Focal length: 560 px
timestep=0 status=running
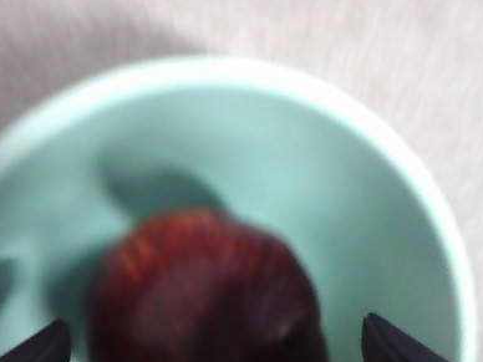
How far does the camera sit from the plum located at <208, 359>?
Approx. 10.3cm

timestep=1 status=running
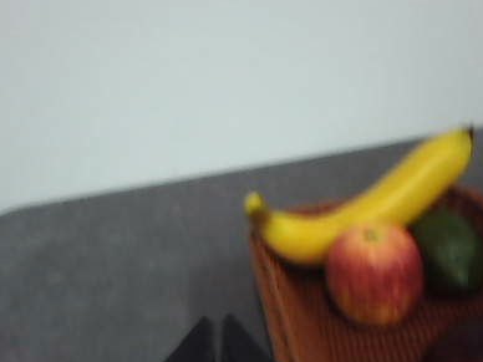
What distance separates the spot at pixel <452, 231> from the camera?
Approx. 42.4cm

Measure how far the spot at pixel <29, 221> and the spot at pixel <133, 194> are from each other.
Approx. 13.6cm

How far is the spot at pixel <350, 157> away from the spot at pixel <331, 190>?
Approx. 10.5cm

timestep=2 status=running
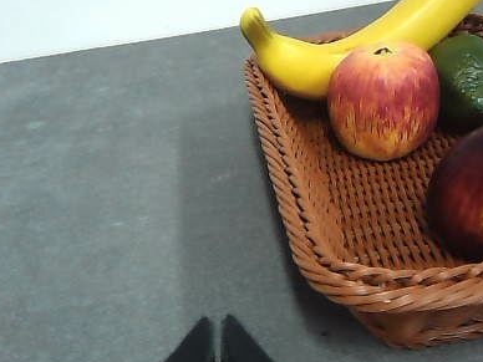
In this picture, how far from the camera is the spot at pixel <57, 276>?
Approx. 33.2cm

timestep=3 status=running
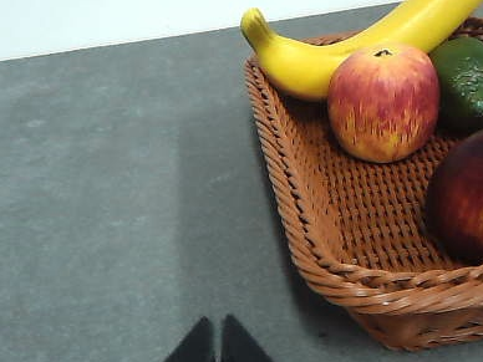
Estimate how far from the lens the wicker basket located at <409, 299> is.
Approx. 20.8cm

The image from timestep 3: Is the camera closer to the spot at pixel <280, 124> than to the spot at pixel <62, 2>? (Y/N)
Y

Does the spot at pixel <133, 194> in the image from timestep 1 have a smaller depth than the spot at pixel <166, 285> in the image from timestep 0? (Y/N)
N

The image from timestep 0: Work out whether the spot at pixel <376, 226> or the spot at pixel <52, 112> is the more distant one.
The spot at pixel <376, 226>

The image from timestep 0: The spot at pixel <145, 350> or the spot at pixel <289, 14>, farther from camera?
The spot at pixel <289, 14>

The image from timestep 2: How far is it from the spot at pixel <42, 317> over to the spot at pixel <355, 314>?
Approx. 16.8cm

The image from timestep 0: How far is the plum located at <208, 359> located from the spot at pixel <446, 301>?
Approx. 6.6cm

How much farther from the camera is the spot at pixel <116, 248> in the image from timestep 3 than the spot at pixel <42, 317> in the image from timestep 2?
4.6cm

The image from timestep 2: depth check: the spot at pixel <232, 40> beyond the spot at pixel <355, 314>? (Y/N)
Y

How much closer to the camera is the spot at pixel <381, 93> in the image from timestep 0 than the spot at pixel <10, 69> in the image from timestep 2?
50.0cm

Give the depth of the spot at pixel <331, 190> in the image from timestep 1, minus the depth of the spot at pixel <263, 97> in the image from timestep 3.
29.7cm

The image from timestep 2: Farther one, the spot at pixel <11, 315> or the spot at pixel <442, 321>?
The spot at pixel <11, 315>

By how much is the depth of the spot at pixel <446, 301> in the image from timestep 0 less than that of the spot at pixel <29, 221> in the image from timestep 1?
57.5cm

